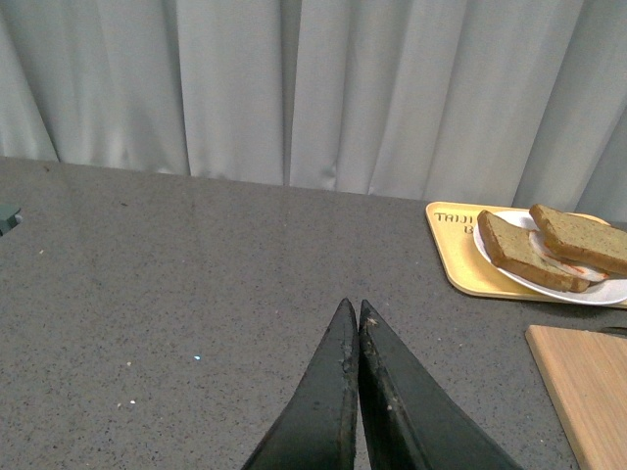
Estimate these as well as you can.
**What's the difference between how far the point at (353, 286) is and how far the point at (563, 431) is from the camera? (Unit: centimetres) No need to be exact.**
15 centimeters

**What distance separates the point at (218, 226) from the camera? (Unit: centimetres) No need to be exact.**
59 centimeters

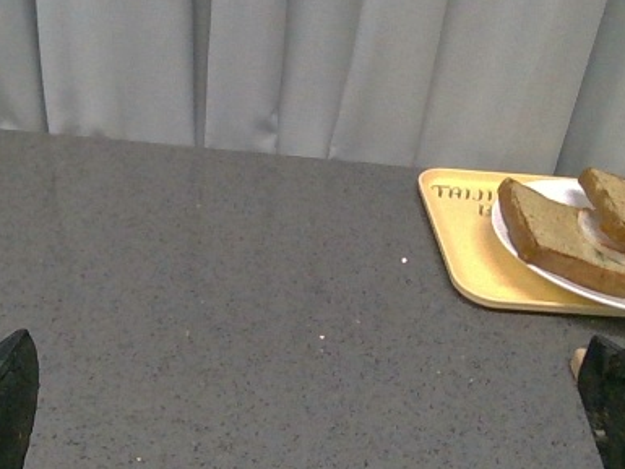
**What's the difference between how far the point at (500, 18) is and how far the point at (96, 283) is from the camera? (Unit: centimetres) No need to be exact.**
14 centimeters

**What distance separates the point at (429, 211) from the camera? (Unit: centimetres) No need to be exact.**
65 centimeters

